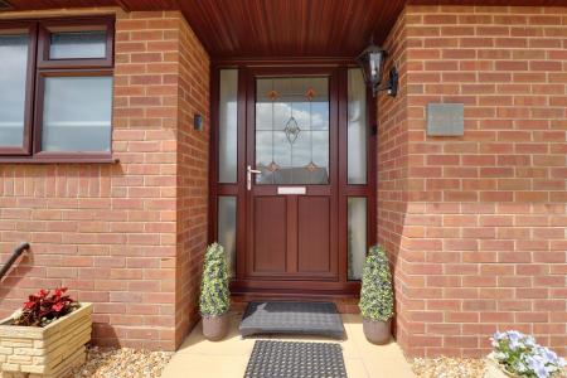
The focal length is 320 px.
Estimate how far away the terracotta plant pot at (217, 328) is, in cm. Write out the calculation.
Edges: (216, 315), (216, 341)
True span ≈ 20.9 cm
Apparent span = 341 − 315 = 26 px
Depth = focal length × true span / apparent span = 320 × 20.9 / 26 = 257.2 cm
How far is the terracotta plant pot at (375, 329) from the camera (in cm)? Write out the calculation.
Edges: (363, 330), (391, 330)
True span ≈ 22.1 cm
Apparent span = 391 − 363 = 28 px
Depth = focal length × true span / apparent span = 320 × 22.1 / 28 = 252.6 cm
